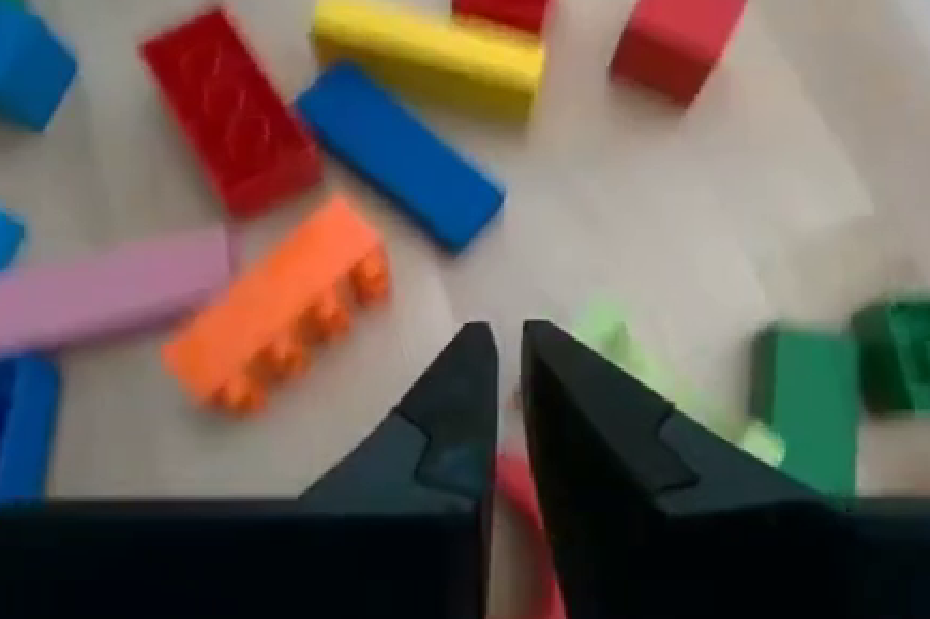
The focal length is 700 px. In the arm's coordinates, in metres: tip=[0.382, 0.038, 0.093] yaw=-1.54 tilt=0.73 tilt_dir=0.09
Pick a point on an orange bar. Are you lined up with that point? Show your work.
Orange bar: at (277, 307)
Spot straight below the gripper: (493, 437)
Offset right in the picture ≈ -0.056 m
Offset up in the picture ≈ 0.029 m
Picture right, in the arm's axes = (cos(yaw), sin(yaw)) = (cos(-1.54), sin(-1.54)) = (0.031, -1.000)
Picture up, in the arm's axes = (-sin(yaw), cos(yaw)) = (1.000, 0.031)
Move = offset right * picture right + offset up * picture up = -0.056 * (0.031, -1.000) + 0.029 * (1.000, 0.031) = (0.027, 0.057) m
Goal = tip + move = (0.382, 0.038) + (0.027, 0.057) = (0.409, 0.095) m
Length of the move = sqrt(0.027^2 + 0.057^2) = 0.063 m
Lined up (within 0.02 m)? 0.063 >= 0.02, so no
